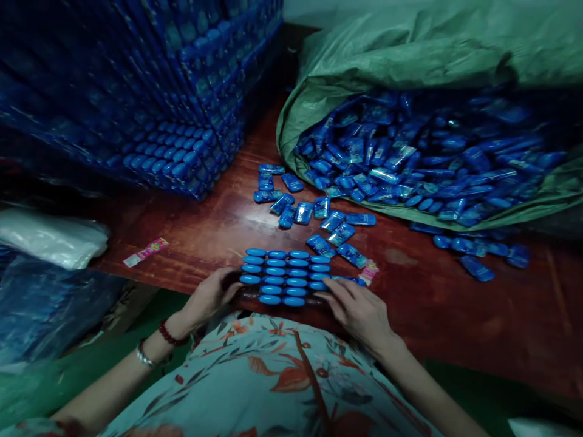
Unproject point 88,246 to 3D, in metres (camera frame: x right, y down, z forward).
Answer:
(-0.399, 0.073, 0.347)

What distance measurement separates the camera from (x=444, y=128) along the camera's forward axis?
436 mm

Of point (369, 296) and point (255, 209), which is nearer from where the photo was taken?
point (369, 296)

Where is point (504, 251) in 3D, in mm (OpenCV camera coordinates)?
(471, 98, 462)

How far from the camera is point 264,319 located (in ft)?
1.059

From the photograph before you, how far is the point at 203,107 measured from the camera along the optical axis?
33.6 centimetres

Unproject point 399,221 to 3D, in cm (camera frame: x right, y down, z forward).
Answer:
(25.6, 1.0, 48.0)

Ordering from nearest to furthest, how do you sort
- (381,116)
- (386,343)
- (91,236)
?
(386,343), (91,236), (381,116)

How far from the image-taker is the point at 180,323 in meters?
0.291

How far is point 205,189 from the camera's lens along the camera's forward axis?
0.443m

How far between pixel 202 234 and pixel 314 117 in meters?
0.393

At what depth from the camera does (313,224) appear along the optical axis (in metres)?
0.457

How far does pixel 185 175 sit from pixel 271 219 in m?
0.221

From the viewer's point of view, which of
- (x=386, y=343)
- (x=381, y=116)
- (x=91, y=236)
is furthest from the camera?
(x=381, y=116)

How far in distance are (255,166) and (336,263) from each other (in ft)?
1.266

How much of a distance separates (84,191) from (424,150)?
0.755 meters

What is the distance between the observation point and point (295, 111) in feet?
1.212

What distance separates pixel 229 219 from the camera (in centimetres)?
44.1

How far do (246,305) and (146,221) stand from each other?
1.119 ft

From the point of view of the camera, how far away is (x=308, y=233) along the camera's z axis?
1.468 feet

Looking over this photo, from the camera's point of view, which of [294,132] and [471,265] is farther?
[471,265]

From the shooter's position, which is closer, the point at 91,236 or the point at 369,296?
the point at 369,296

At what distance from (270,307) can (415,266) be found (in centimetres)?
33.0
